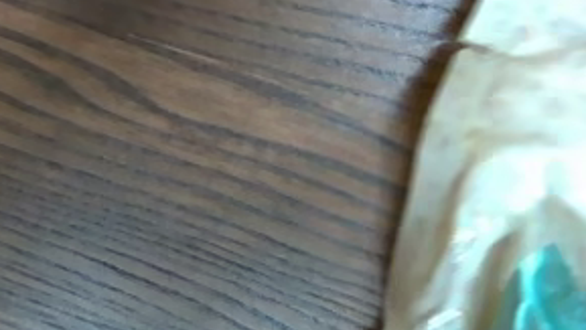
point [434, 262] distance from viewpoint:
6.5 in.
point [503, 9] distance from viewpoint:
5.9 in.
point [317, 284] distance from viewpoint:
6.6 in.
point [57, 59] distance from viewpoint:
5.8 in.
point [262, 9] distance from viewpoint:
5.8 in.
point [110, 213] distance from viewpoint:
6.3 in.
